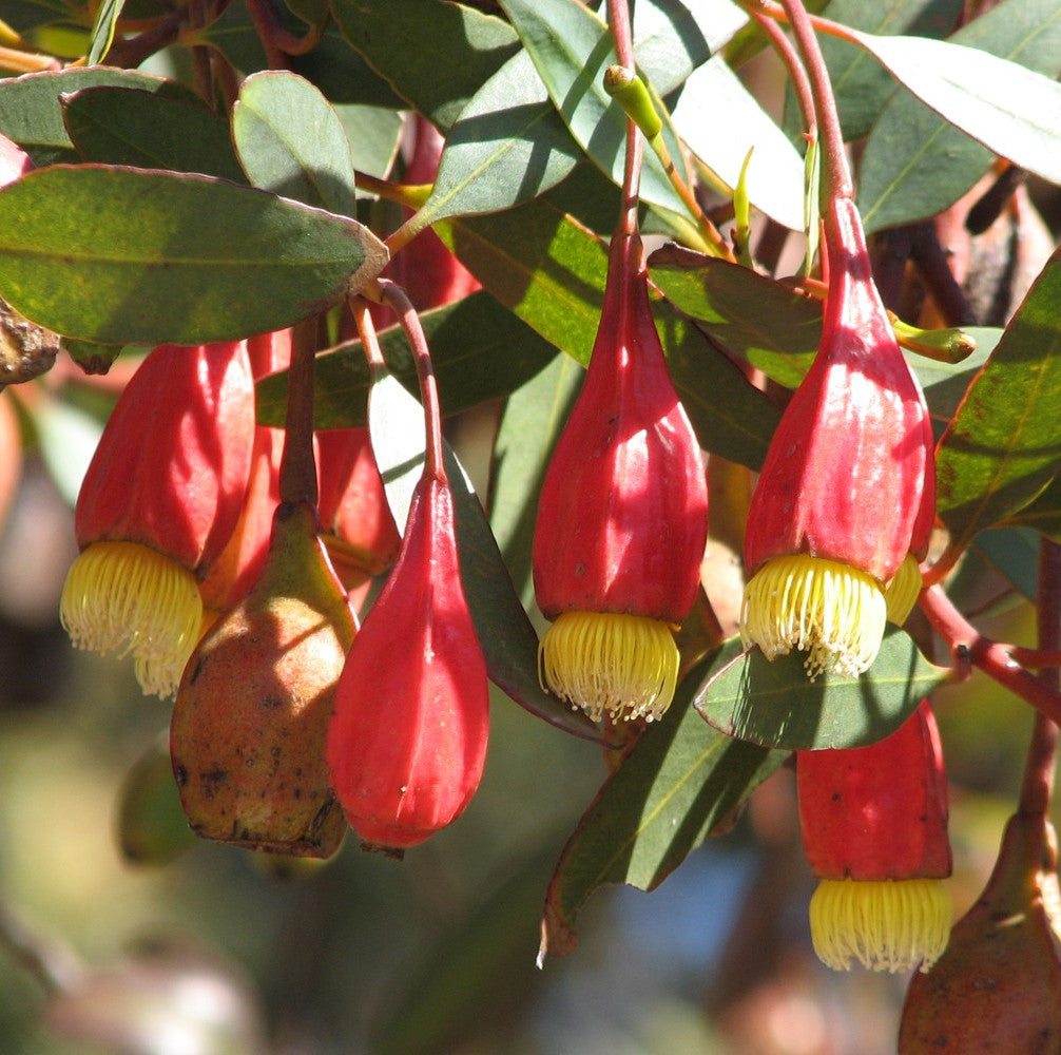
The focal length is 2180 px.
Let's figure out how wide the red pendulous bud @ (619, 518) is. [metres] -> approx. 0.020 m
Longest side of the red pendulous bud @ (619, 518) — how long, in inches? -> approx. 2.3 in
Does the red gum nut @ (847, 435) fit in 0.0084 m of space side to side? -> no
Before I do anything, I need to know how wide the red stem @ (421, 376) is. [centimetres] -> approx. 0.2 cm
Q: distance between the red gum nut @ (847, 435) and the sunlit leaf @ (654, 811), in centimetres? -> approx. 7.7 cm
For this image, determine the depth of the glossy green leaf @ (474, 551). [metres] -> approx. 0.288 m
